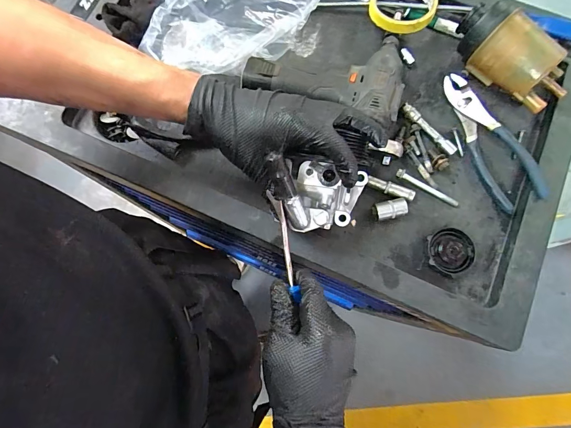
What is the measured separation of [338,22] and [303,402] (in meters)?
0.497

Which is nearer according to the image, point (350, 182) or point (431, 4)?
point (350, 182)

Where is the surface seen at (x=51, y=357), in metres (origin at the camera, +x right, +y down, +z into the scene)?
(-0.133, 0.081, 0.194)

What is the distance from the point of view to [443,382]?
1.254 m

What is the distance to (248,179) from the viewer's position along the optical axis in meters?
0.466

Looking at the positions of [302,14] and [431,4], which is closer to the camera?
[302,14]

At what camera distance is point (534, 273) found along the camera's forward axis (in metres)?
0.414

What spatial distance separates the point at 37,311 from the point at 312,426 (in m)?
0.206

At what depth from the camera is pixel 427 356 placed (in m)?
1.257

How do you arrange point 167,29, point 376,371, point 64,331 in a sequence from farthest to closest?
point 376,371, point 167,29, point 64,331

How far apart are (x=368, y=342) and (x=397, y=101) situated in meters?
1.004

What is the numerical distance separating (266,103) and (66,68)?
0.562 feet

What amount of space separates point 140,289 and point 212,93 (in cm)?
18.0

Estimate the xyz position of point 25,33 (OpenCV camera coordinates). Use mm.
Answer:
(-208, -144, 274)

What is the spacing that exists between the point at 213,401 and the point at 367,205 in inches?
11.50

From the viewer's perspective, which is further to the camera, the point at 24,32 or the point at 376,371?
the point at 376,371

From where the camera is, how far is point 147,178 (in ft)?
1.405

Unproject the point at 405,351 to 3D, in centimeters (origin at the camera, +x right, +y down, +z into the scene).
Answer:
(44.0, 50.5, 125.4)

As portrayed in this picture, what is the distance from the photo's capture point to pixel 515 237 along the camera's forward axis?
41.9 centimetres

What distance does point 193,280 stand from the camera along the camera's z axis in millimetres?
395

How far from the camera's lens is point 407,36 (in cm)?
50.5

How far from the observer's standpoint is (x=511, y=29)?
0.415m

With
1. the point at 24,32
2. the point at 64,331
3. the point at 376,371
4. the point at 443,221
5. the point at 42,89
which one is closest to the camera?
the point at 64,331
